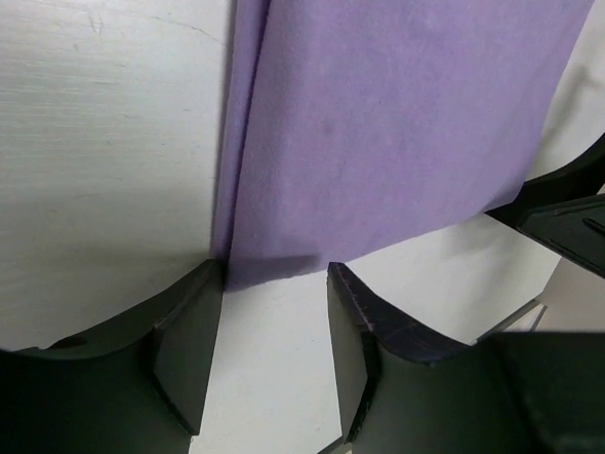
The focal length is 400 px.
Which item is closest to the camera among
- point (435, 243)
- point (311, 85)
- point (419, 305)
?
point (311, 85)

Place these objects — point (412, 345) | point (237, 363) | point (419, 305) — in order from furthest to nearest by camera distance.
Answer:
point (419, 305) > point (237, 363) > point (412, 345)

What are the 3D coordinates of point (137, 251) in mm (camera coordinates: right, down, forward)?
(-51, 8, 124)

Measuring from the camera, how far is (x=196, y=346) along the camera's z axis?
11.0 centimetres

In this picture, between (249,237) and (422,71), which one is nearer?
(249,237)

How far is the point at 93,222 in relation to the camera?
0.110m

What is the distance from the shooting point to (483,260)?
0.375m

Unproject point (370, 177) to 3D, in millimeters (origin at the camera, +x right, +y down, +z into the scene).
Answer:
(30, -22, 176)

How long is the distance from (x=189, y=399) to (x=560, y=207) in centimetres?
24.3

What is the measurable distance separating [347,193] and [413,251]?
110 mm

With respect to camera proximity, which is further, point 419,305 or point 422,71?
point 419,305

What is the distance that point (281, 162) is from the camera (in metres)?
0.137

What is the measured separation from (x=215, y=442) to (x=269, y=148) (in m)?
0.162

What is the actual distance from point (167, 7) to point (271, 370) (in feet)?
0.572

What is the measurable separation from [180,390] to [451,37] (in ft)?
0.549

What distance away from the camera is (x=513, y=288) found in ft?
1.697

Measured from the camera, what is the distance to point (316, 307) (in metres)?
0.213

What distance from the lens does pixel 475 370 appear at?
40mm

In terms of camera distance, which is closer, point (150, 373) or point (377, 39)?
point (150, 373)

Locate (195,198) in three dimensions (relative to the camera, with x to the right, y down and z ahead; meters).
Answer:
(-0.035, -0.009, 0.130)

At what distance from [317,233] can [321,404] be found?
0.534 feet

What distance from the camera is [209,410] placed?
0.191m

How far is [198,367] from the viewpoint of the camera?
0.113m
